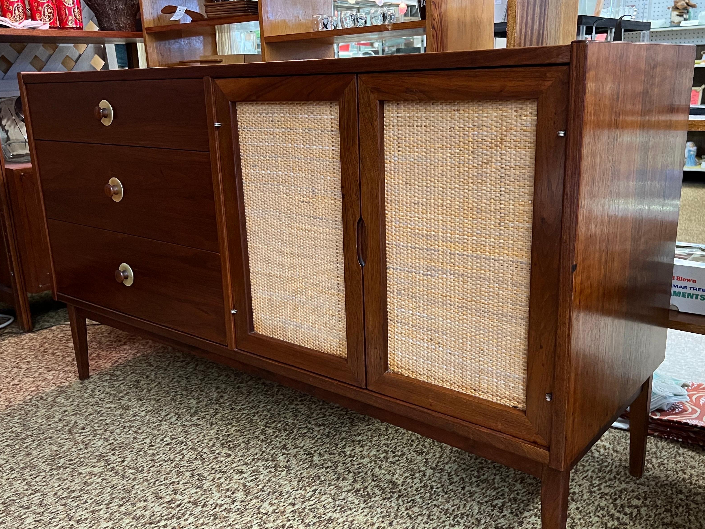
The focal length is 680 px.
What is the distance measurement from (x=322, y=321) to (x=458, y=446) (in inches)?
12.9

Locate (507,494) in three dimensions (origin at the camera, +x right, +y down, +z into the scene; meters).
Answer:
(0.30, 0.44, 1.29)

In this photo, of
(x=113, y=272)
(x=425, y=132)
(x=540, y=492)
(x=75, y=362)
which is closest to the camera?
(x=425, y=132)

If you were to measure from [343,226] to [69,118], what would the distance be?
2.72 feet

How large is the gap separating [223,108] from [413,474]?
81cm

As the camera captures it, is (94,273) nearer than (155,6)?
Yes

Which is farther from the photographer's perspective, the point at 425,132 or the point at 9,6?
the point at 9,6

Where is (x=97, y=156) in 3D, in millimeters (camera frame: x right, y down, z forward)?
(-579, -244, 1542)

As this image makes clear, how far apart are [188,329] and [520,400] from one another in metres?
0.78

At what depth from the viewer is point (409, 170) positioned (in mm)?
1039

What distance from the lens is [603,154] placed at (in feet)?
2.93

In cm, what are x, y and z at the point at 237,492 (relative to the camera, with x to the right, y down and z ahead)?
(-23, 45, 133)

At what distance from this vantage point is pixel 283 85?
115cm

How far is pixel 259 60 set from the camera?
2.31 metres

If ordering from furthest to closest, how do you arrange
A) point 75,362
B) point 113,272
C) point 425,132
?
point 75,362 > point 113,272 > point 425,132

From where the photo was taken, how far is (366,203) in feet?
3.60

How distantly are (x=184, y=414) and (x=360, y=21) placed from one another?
1.12 metres

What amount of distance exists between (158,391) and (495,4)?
150 cm

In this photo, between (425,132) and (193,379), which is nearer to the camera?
(425,132)

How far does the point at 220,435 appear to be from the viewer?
1.55 m

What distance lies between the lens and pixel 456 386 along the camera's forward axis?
1.08 meters

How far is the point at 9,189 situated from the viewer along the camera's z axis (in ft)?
7.12

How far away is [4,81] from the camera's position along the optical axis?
2506 mm
